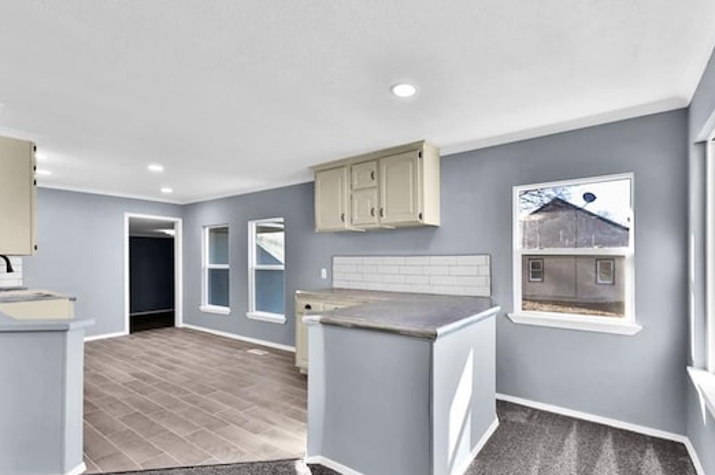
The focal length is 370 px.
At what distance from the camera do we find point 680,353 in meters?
2.38

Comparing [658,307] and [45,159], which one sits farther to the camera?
[45,159]

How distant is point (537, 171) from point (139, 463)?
350 centimetres

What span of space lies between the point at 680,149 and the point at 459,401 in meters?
2.24

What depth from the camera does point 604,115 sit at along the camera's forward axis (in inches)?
106

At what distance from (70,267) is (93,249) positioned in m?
0.38

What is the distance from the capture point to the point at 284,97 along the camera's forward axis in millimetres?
2521

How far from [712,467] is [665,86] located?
7.06 ft

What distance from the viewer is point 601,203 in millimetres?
2769

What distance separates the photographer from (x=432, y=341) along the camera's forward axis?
1.80 meters

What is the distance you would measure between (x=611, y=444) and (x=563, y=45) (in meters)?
2.47

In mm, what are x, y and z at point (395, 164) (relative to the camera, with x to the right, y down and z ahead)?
(370, -686, 3570)

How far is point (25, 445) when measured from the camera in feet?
6.98

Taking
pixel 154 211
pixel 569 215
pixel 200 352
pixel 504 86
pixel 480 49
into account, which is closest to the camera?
pixel 480 49

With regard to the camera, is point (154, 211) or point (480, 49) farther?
point (154, 211)

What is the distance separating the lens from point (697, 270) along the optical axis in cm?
219

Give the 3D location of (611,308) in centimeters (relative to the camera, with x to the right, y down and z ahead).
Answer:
(193, 54, 270)

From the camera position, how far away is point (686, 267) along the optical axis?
93.2 inches

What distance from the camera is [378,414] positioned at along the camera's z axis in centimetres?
199

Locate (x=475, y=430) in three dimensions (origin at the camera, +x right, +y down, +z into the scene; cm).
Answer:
(77, 124, 231)

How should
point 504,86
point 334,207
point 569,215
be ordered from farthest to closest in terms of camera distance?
point 334,207 → point 569,215 → point 504,86

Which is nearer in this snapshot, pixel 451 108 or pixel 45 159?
pixel 451 108

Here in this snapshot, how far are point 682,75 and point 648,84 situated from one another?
0.16m
